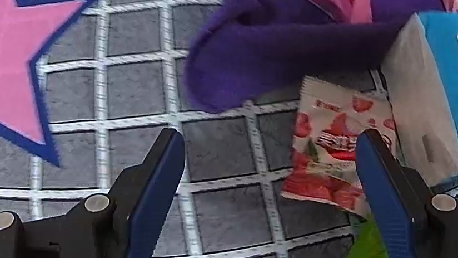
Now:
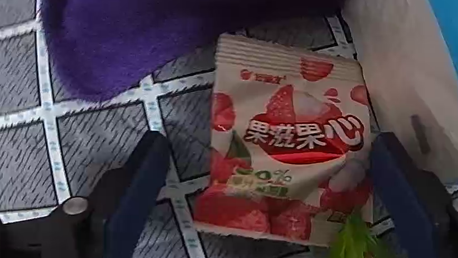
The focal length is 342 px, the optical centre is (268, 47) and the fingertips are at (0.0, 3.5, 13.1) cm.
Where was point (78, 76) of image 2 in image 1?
[201, 95]
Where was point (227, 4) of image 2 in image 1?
[306, 56]
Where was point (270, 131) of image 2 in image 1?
[333, 139]
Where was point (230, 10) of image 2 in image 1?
[308, 60]
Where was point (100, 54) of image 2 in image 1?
[220, 83]
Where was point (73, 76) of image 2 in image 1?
[197, 95]
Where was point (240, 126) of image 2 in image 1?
[314, 135]
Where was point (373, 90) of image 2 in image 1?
[399, 120]
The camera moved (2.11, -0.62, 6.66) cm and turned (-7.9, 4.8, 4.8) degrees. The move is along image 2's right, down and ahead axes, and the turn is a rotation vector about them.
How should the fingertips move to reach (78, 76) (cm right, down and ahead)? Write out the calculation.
Match in image 1: (201, 95)
Lens distortion: too large to triangulate
Depth by eye ≈ 11.2 cm
Right of the camera ≈ -7.0 cm
Down from the camera ≈ 1.1 cm
Offset = (right, down, depth) − fingertips = (-7.0, 1.1, 11.2) − (0.0, 3.5, 13.1) = (-7.0, -2.4, -1.9) cm
Would closing now pinch that exact spot? no
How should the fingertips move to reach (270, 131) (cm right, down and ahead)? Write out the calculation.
Match in image 1: (333, 139)
Lens distortion: too large to triangulate
Depth by eye ≈ 11.5 cm
Right of the camera = (x − centre x) × depth ÷ focal length = (270 − 268) × 11.5 ÷ 342 = 0.1 cm
Down from the camera = (y − centre y) × depth ÷ focal length = (131 − 47) × 11.5 ÷ 342 = 2.8 cm
Offset = (right, down, depth) − fingertips = (0.1, 2.8, 11.5) − (0.0, 3.5, 13.1) = (0.1, -0.7, -1.6) cm
Would closing now pinch that exact spot? maybe
